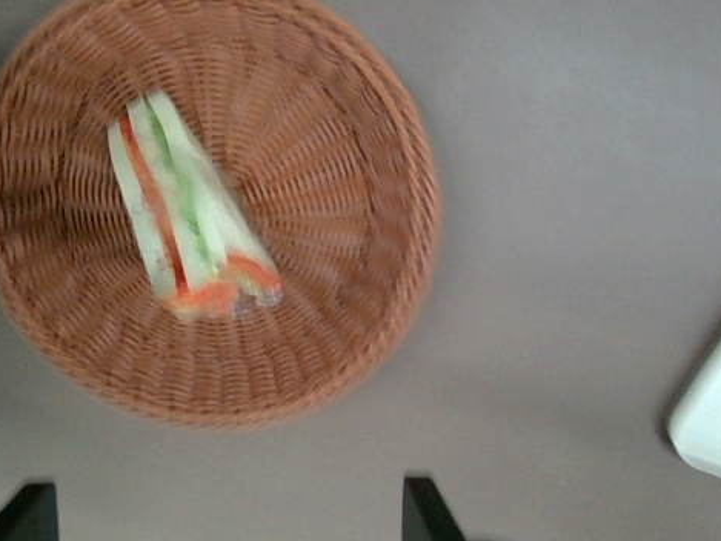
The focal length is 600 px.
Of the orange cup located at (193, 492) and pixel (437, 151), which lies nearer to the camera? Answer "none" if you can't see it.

none

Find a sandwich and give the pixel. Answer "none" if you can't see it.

(186, 226)

